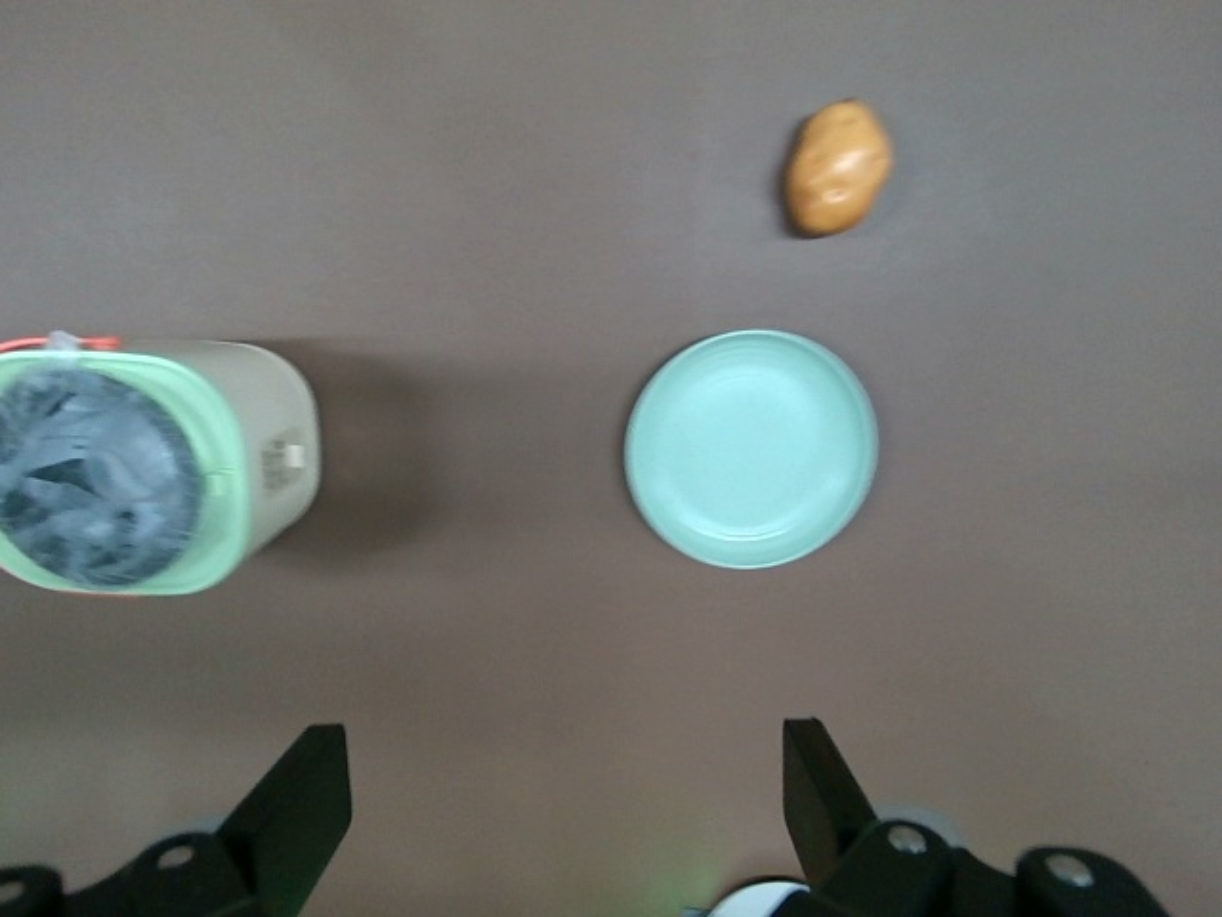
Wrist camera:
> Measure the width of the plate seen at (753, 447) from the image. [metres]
0.206 metres
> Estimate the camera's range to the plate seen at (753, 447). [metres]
0.611 metres
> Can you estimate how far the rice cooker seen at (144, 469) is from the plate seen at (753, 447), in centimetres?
43.4 centimetres
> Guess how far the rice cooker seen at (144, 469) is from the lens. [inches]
17.5 inches
